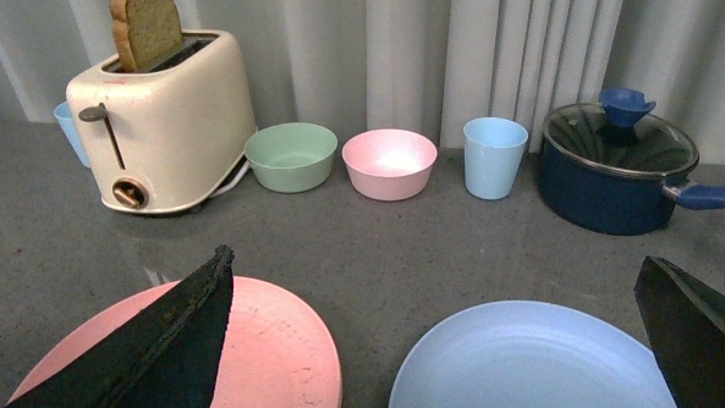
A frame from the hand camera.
**Question:** Would the light blue plate near (509, 374) mostly fit inside a crop of the image's left half?
**Answer:** no

**Question:** If the camera pans left, does the light blue plate near (509, 374) leave the frame earlier or later than whatever is at the centre right now?
**Answer:** earlier

